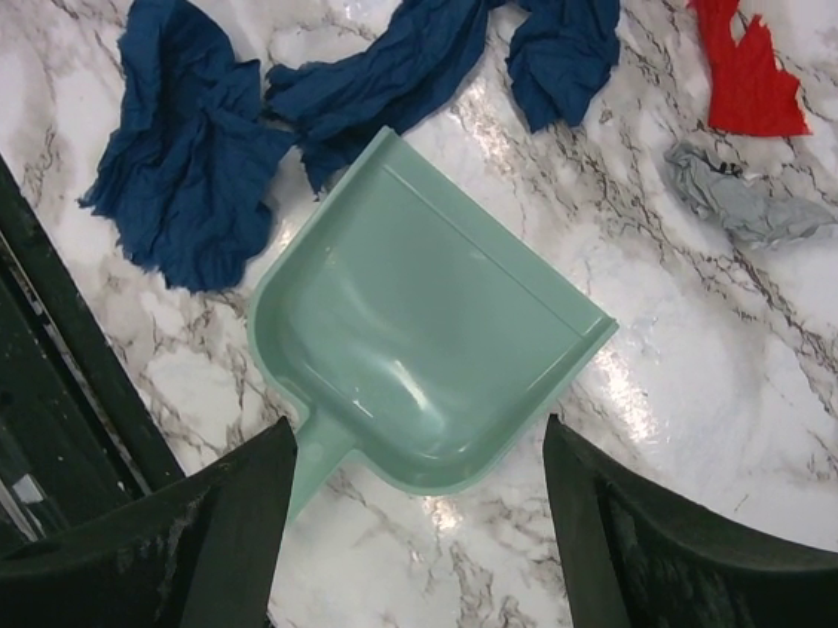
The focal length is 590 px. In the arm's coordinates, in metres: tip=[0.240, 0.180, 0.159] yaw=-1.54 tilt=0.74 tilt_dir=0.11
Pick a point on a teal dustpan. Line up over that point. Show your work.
Teal dustpan: at (424, 334)
Going straight down, the gripper lands at: (448, 359)
Offset right in the image: about -0.012 m
Offset up in the image: about 0.012 m
Image right, in the arm's axes = (cos(yaw), sin(yaw)) = (cos(-1.54), sin(-1.54)) = (0.031, -1.000)
Image up, in the arm's axes = (-sin(yaw), cos(yaw)) = (1.000, 0.031)
Move = offset right * image right + offset up * image up = -0.012 * (0.031, -1.000) + 0.012 * (1.000, 0.031) = (0.012, 0.012) m
Goal = tip + move = (0.240, 0.180) + (0.012, 0.012) = (0.252, 0.192) m
Length of the move = sqrt(0.012^2 + 0.012^2) = 0.017 m
Lined up already (within 0.02 m)? 0.017 < 0.02, so yes
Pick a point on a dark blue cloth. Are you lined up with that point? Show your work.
Dark blue cloth: at (183, 149)
Going straight down, the gripper lands at: (448, 359)
Offset right in the image: about -0.125 m
Offset up in the image: about 0.103 m
Image right, in the arm's axes = (cos(yaw), sin(yaw)) = (cos(-1.54), sin(-1.54)) = (0.031, -1.000)
Image up, in the arm's axes = (-sin(yaw), cos(yaw)) = (1.000, 0.031)
Move = offset right * image right + offset up * image up = -0.125 * (0.031, -1.000) + 0.103 * (1.000, 0.031) = (0.099, 0.128) m
Goal = tip + move = (0.240, 0.180) + (0.099, 0.128) = (0.339, 0.308) m
Length of the move = sqrt(0.099^2 + 0.128^2) = 0.162 m
Lined up (within 0.02 m)? 0.162 >= 0.02, so no
